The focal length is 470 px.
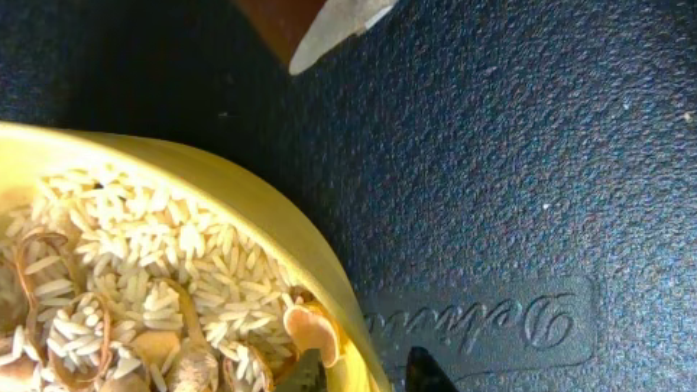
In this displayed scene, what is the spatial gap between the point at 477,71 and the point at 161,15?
0.068m

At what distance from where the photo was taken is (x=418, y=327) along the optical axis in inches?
4.72

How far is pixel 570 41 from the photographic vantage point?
0.315 ft

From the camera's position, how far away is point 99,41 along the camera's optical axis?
105mm

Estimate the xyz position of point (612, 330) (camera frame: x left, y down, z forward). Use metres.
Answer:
(-0.067, 0.034, 0.115)

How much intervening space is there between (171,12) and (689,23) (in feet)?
0.353

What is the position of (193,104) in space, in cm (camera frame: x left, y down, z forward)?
(3.5, -2.0, 10.7)

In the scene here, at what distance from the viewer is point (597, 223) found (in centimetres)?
10.7

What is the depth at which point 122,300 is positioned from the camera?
107mm

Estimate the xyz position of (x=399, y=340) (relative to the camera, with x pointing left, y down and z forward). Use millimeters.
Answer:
(-13, 38, 121)

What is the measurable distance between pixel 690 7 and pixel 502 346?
0.087 metres

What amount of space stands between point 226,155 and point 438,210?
5.1 cm

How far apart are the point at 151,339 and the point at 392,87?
7.7cm

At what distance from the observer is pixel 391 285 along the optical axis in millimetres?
117

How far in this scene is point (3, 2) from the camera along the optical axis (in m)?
0.104

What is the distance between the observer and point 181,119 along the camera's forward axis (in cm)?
10.8

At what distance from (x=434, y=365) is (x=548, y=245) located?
46 mm

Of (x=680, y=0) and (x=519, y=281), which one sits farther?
(x=519, y=281)

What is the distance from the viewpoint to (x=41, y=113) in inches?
4.37
